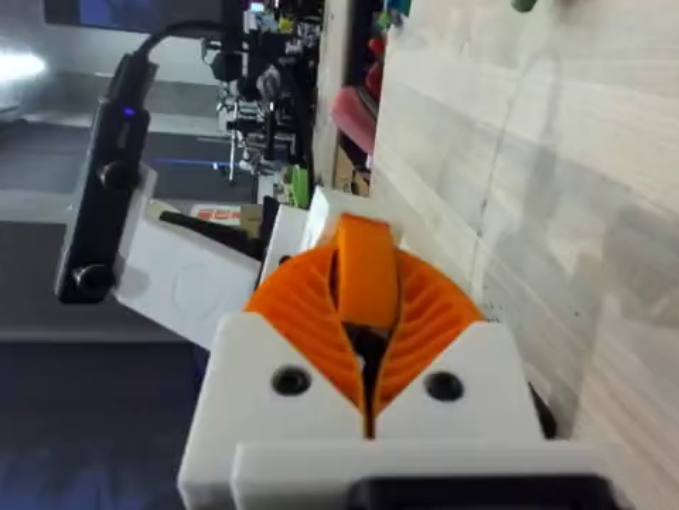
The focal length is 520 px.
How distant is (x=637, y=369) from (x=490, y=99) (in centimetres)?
23.9

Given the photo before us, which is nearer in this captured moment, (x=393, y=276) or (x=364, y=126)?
(x=393, y=276)

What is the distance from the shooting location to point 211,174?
315.0cm

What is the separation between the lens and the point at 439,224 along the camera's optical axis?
1.637 feet

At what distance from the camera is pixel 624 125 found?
25.5 cm

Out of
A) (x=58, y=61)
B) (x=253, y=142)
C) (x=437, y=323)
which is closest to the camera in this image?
(x=437, y=323)

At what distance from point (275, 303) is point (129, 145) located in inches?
8.02

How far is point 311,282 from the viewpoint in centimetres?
15.0

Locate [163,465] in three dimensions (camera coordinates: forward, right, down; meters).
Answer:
(1.882, -0.629, 0.752)

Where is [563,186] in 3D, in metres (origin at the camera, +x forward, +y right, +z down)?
(0.304, 0.134, -0.041)

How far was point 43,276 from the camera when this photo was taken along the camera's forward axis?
2.089 m

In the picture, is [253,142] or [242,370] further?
[253,142]

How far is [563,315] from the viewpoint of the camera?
11.80 inches

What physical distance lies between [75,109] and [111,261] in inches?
184.51

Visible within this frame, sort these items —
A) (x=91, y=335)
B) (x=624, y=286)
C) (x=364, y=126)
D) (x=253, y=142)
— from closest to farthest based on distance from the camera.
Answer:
(x=624, y=286) < (x=364, y=126) < (x=91, y=335) < (x=253, y=142)

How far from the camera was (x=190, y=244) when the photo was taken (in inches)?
11.34

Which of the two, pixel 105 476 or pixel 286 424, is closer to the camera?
pixel 286 424

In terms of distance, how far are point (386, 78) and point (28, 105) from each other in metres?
4.521

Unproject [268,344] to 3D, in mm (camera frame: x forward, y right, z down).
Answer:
(124, -17, 21)

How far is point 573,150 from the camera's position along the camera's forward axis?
29.5 cm

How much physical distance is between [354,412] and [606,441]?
8.45 inches

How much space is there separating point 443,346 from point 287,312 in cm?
4.1

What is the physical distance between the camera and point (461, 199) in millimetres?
447
